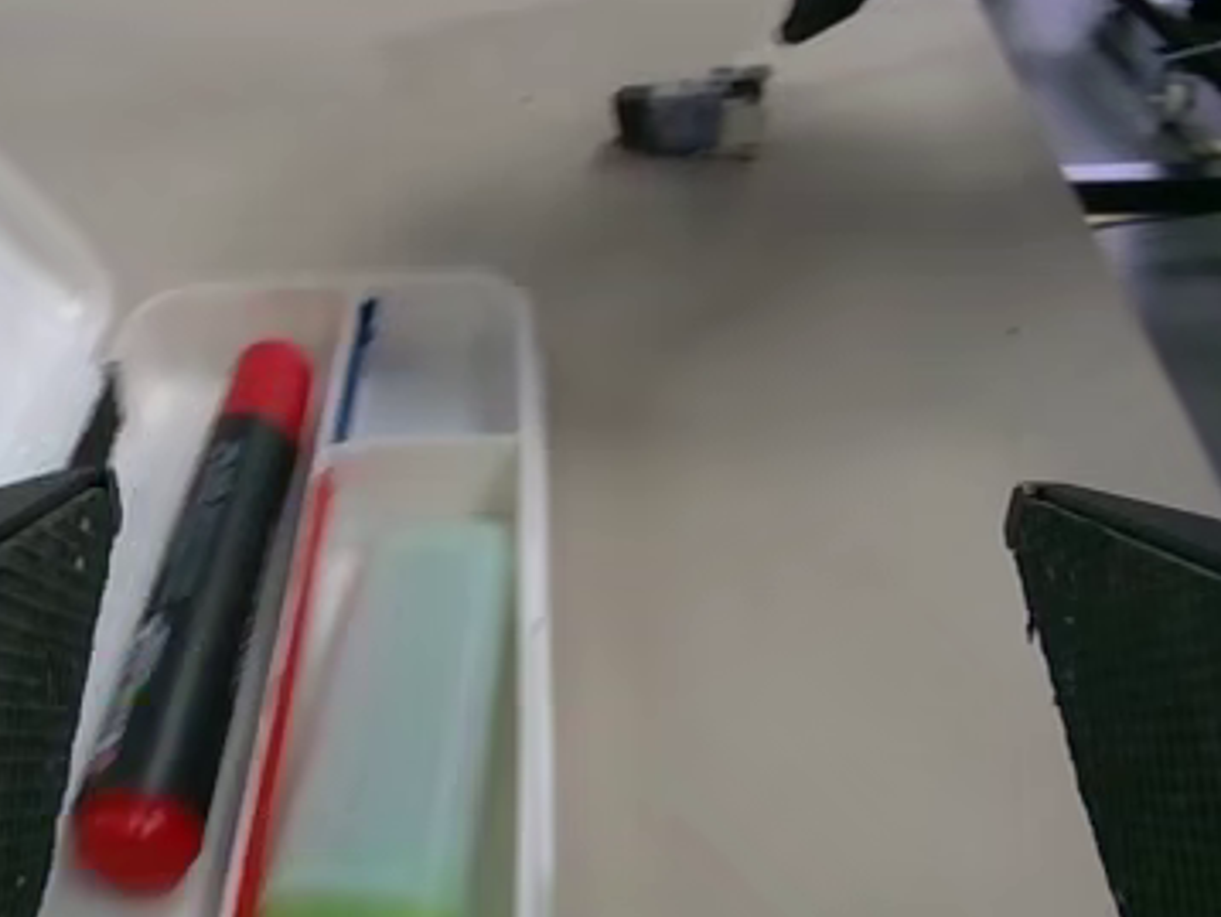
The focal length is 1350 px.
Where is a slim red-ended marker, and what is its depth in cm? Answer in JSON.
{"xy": [155, 758], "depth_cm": 17.5}
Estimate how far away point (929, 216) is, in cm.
31.3
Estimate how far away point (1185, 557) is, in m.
0.080
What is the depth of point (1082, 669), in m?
0.093
